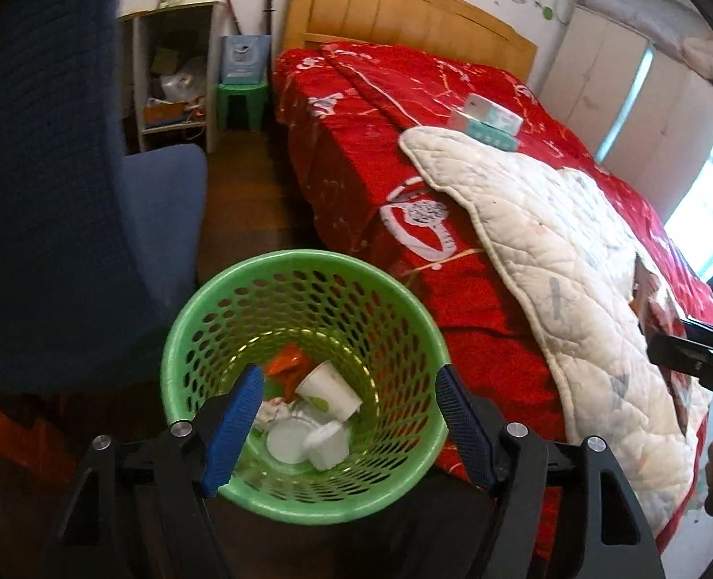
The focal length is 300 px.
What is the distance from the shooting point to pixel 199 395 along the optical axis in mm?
262

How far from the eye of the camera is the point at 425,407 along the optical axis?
285 mm

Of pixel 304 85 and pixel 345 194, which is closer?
pixel 345 194

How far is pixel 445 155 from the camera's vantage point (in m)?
0.45

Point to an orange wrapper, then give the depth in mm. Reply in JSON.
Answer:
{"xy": [290, 362], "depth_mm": 410}

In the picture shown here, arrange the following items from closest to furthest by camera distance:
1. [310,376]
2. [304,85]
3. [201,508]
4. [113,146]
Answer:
[201,508], [113,146], [310,376], [304,85]

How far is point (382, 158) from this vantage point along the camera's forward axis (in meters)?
0.51

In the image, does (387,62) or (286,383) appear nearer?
(286,383)

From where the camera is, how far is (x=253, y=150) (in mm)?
1283

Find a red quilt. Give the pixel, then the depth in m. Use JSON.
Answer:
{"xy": [348, 139], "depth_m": 0.574}

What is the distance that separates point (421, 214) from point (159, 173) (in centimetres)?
42.2

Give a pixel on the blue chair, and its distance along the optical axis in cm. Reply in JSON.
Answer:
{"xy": [163, 211], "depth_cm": 33.7}

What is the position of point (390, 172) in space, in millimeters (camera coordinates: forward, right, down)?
(483, 58, -201)

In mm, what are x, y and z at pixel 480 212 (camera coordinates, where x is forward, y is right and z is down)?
(351, 158, -98)

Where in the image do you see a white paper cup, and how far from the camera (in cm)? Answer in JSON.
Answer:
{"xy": [330, 391], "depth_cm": 40.1}

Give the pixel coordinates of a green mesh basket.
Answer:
(299, 262)

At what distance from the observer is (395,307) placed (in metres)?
0.33

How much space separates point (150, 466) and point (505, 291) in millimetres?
352

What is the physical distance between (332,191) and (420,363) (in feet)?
1.46

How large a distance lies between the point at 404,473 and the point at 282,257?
0.24 metres

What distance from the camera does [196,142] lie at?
1.19 m

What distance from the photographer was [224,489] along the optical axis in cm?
16.8
